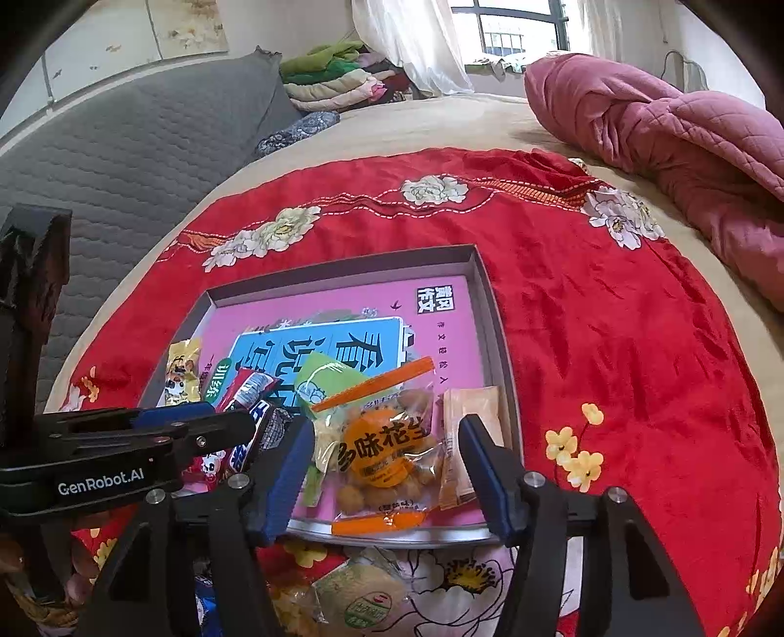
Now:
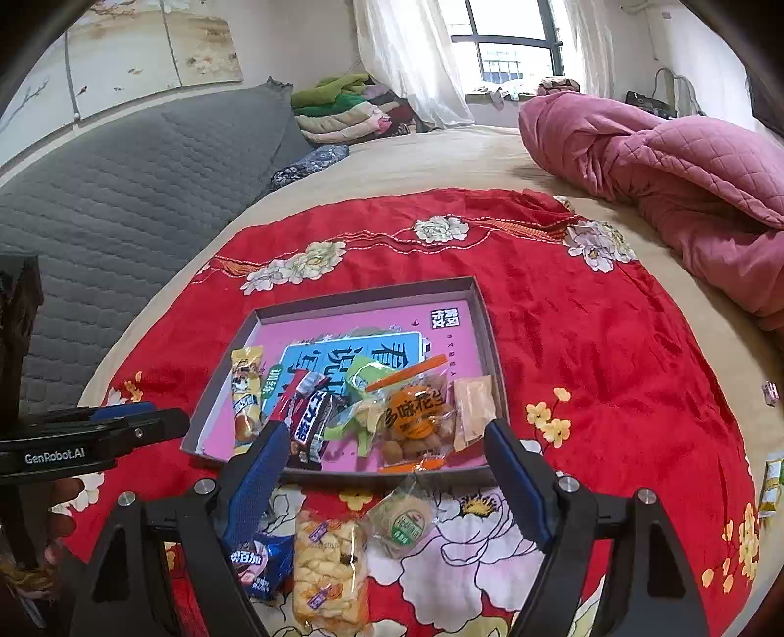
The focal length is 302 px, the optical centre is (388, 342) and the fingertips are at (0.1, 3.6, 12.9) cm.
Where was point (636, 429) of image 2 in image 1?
[681, 464]
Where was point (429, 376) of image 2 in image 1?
[407, 391]
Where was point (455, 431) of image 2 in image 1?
[442, 478]
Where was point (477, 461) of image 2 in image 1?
[473, 517]
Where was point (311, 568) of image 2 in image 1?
out of view
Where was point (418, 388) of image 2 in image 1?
[387, 413]
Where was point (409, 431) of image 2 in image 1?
[373, 478]
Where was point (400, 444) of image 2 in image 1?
[360, 491]
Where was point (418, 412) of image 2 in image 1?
[387, 449]
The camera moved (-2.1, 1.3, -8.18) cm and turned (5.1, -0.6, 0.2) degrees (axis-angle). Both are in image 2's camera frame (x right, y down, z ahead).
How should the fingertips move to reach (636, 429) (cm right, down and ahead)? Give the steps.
In image 1: (681, 464)
Lens distortion: too large to triangulate
Depth by eye: about 18.5 cm
Right of the camera: about 21.3 cm
Down from the camera: about 7.5 cm
Offset = (right, down, depth) - fingertips = (21.3, 7.5, 18.5) - (0.1, 3.6, 12.9) = (21.2, 3.9, 5.6) cm
Would the fingertips close on that exact spot? no
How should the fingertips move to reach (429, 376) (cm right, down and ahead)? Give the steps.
In image 1: (407, 391)
Lens distortion: small
Without the rotation = (407, 391) rotated by (-5.1, 0.6, -0.2) degrees = (411, 419)
Parallax in y = 419 - 376 = 43 px
Pixels from centre = 419 - 342 = 77 px
Depth = (focal length * move down - pixels from centre * move ahead) / parallax = (302 * 1.3 - 77 * (-8.18)) / 43 = (392.6 - (-629.86)) / 43 = 1022.46 / 43 = 23.8 cm
Right of the camera = (x - centre x) * depth / focal length = (429 - 388) * 23.8 / 302 = 3.2 cm
Down from the camera = (y - centre y) * depth / focal length = (376 - 342) * 23.8 / 302 = 2.7 cm
Offset = (right, down, depth) - fingertips = (3.2, 2.7, 23.8) - (0.1, 3.6, 12.9) = (3.1, -0.9, 10.9) cm
Would the fingertips close on that exact spot? no
